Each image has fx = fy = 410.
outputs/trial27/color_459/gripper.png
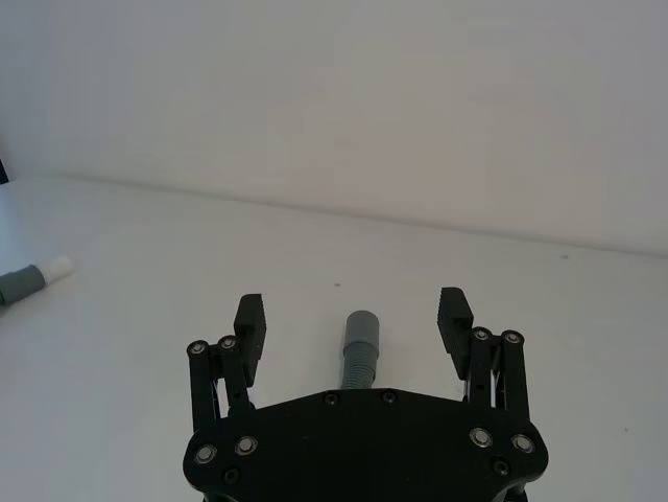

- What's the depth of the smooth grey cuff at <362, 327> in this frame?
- 33.3 cm
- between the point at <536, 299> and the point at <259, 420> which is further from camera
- the point at <536, 299>
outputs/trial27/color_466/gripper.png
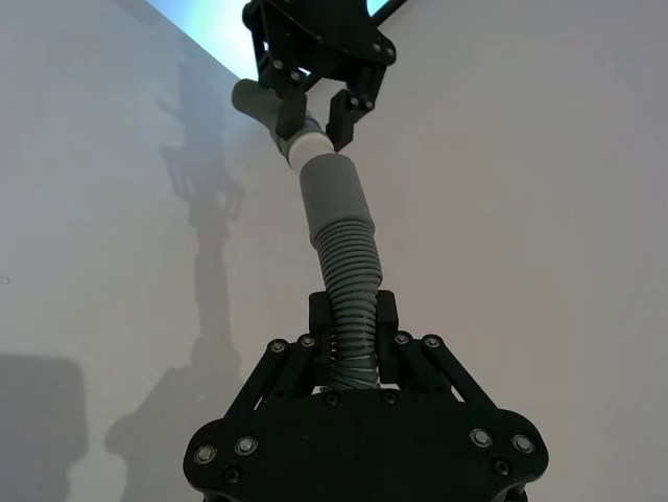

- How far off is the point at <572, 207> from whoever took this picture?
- 46.5 cm
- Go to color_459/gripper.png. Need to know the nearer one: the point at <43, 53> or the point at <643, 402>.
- the point at <643, 402>
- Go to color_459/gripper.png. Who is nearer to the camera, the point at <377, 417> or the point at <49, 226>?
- the point at <377, 417>
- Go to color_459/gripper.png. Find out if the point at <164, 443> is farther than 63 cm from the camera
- no
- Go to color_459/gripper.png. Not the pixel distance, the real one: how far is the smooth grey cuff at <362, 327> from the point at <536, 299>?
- 20.1 cm
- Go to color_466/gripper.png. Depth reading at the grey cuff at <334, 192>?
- 18.9 cm
